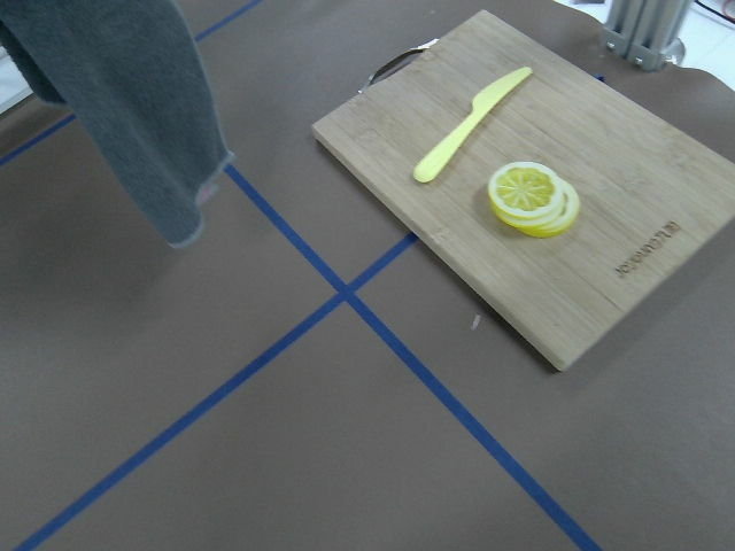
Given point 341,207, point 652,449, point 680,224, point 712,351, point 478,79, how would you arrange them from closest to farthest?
point 652,449, point 712,351, point 680,224, point 341,207, point 478,79

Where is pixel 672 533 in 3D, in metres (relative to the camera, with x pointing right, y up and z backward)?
(0.195, -0.167, -0.340)

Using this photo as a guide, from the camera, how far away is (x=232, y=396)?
42.5cm

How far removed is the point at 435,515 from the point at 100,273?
0.37 metres

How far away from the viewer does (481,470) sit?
37.4 centimetres

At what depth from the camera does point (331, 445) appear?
0.40 meters

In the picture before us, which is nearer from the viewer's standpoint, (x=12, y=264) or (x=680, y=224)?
(x=680, y=224)

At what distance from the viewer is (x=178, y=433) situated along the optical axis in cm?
41.8

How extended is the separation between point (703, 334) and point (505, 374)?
149 mm

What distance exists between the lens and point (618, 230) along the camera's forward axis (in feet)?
1.41

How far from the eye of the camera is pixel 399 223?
19.03 inches

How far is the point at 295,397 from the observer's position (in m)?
0.42

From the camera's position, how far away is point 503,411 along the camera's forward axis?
391 mm

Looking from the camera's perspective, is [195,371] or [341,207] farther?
[341,207]

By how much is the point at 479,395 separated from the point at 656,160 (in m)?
0.26

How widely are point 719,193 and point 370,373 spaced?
32.2cm

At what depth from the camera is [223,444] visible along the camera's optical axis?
1.339 ft

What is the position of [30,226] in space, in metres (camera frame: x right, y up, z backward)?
(-0.347, 0.048, -0.543)

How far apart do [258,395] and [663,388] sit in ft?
0.99

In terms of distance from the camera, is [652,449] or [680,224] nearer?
[652,449]

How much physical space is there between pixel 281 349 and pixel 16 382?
0.778 feet

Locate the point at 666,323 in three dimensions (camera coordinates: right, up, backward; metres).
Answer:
(0.227, -0.038, -0.404)

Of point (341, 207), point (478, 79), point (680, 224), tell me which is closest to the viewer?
point (680, 224)
